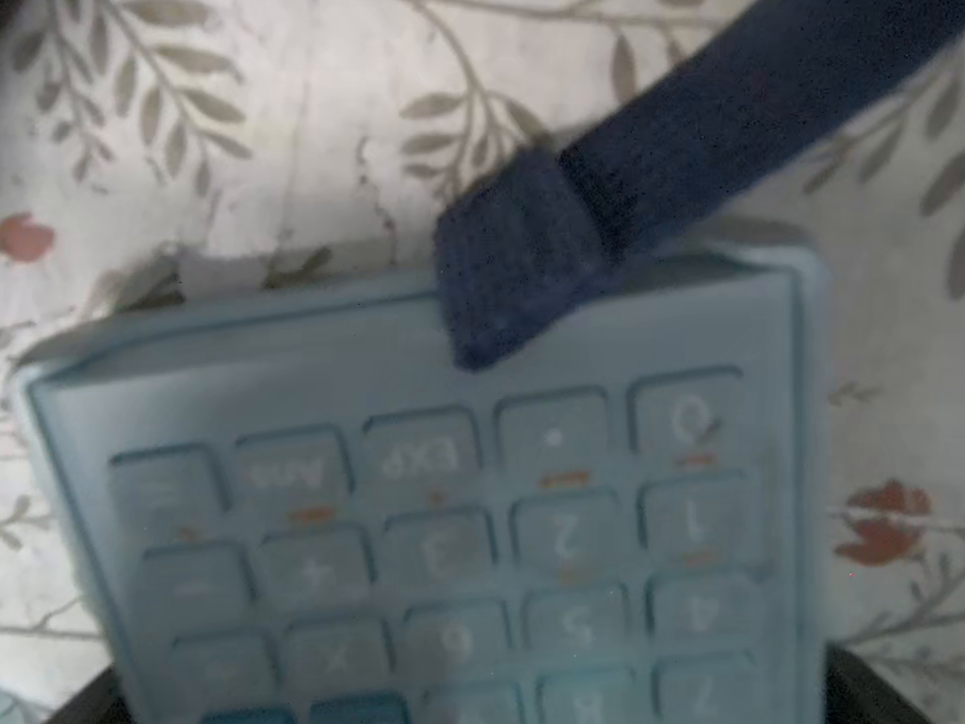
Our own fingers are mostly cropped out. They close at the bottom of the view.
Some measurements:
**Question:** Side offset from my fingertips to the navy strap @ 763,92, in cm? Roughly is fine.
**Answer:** 3 cm right, more or less.

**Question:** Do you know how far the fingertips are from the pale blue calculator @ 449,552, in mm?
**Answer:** Estimated at 37 mm.

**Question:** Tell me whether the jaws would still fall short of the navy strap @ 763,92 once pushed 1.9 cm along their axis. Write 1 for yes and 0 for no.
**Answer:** 0

